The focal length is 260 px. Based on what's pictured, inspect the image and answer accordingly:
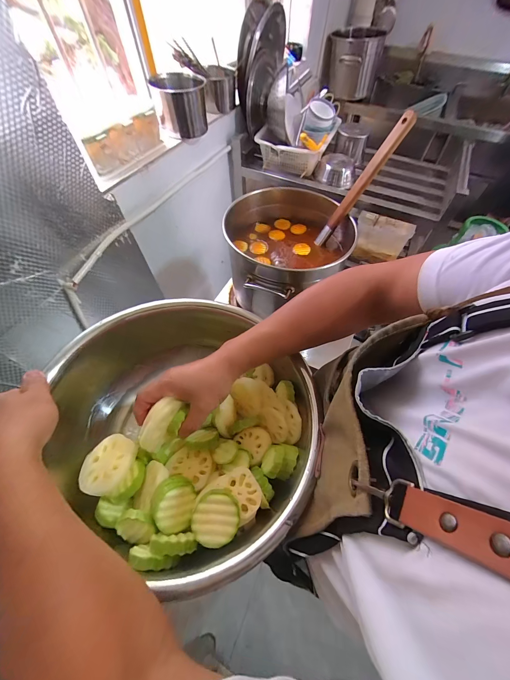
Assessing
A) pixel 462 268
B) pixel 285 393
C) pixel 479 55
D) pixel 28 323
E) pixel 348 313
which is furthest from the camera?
pixel 479 55

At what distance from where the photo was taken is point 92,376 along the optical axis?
43.0 centimetres

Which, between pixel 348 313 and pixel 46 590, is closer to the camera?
pixel 46 590

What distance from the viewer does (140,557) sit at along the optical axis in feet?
0.882

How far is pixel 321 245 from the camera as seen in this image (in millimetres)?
823

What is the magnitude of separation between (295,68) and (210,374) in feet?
5.638

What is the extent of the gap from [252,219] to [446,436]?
884 mm

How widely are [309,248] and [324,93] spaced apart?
903mm

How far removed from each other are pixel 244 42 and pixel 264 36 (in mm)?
94

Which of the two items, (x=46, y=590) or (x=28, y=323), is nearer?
(x=46, y=590)

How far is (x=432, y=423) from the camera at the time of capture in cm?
17.5

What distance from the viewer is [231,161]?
3.914 feet

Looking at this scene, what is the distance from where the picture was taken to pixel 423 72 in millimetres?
1606

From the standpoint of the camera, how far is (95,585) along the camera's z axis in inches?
7.61

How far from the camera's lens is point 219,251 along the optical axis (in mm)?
1505

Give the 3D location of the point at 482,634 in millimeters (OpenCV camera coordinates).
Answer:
(88, 114, 94)

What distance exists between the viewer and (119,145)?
0.788 m

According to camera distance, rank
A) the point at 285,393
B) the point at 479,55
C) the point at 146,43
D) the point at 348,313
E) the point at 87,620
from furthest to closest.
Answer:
the point at 479,55 > the point at 146,43 > the point at 285,393 > the point at 348,313 > the point at 87,620

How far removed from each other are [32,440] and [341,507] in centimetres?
29.1

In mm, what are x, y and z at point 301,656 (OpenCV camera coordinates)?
(155, 1037, 824)

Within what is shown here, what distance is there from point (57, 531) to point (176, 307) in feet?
1.021

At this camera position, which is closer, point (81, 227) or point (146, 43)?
point (81, 227)

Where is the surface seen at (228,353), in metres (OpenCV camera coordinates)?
(-0.033, 0.019, 0.352)
